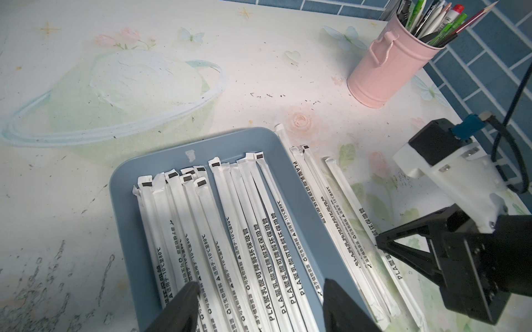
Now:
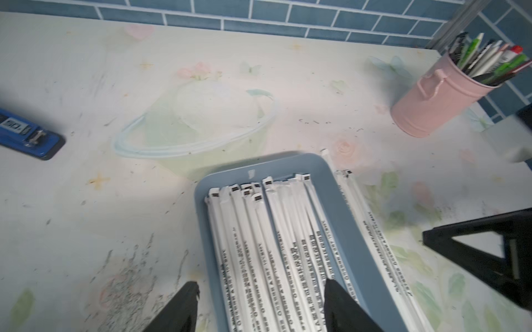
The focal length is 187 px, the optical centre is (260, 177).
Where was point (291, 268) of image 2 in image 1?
[243, 257]
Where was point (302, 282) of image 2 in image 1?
[257, 272]
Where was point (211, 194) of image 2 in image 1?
[141, 184]
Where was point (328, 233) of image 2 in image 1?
[284, 214]
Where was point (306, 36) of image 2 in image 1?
[257, 3]
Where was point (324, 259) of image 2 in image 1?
[280, 242]
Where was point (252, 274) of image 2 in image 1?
[196, 271]
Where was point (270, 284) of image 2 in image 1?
[217, 279]
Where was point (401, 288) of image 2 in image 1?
[361, 261]
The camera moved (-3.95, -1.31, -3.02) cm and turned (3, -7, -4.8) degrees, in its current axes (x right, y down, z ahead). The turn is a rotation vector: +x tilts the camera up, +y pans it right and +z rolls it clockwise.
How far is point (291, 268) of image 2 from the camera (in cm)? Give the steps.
Match in image 1: (243, 257)
Lens distortion: small, but non-square pixels can throw off triangulation
Depth by eye ≈ 22.7 cm
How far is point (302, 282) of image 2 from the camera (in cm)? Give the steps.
Match in image 1: (257, 272)
Lens distortion: small, but non-square pixels can throw off triangulation
Depth by eye ≈ 21.9 cm
